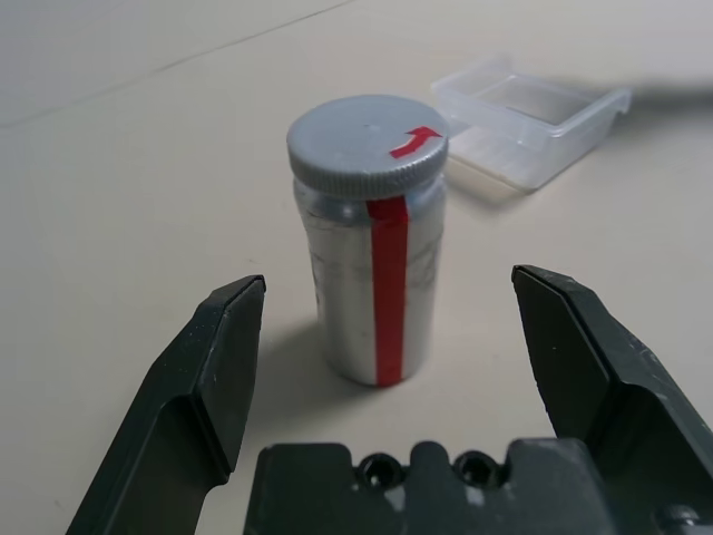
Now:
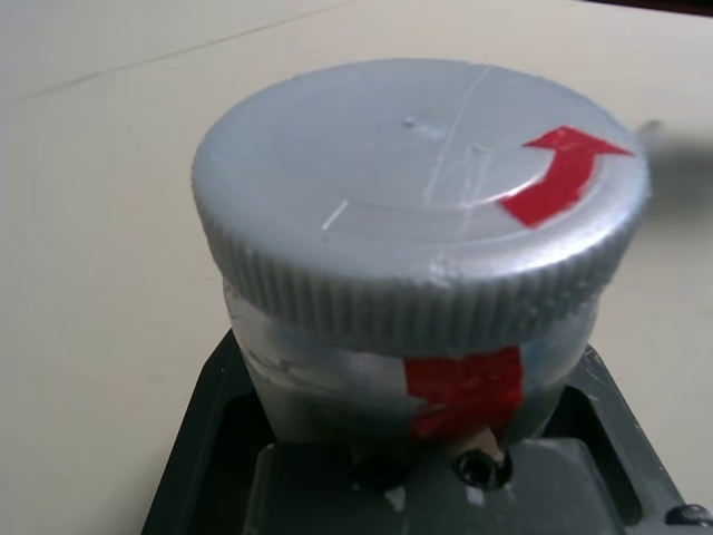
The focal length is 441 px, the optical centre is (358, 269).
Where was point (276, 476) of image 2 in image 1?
on the gripper
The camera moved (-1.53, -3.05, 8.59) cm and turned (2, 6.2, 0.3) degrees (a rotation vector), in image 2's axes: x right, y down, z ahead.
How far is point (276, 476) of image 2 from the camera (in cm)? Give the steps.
Match in image 1: it moves with the camera, so can't triangulate
Estimated depth ≈ 6.0 cm
